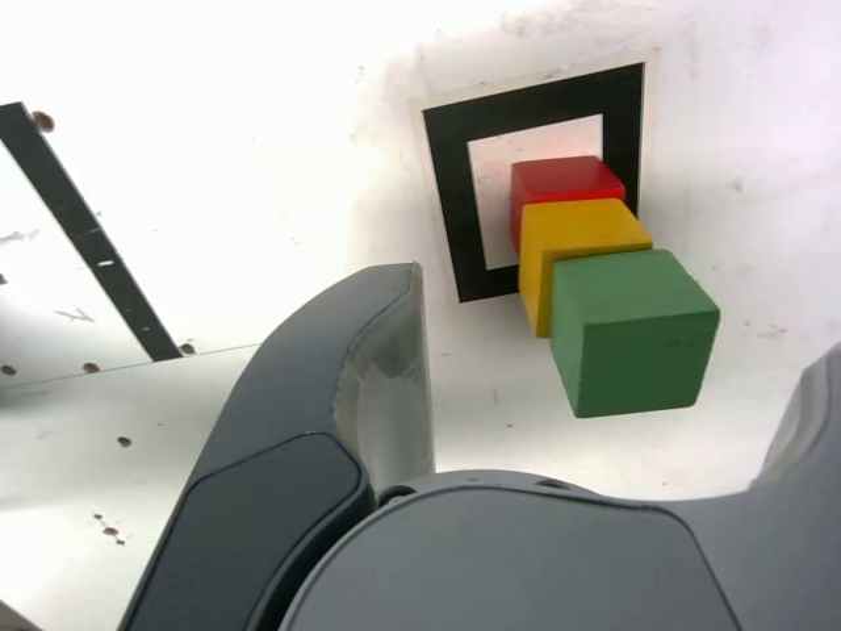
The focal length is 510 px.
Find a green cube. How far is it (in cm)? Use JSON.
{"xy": [635, 325], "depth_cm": 15.0}
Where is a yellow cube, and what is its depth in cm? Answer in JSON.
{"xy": [561, 230], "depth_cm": 19.1}
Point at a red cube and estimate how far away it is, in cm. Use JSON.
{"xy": [559, 178], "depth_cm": 22.4}
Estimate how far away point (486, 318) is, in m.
0.30
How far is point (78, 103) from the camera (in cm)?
22.5
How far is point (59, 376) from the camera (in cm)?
31.6
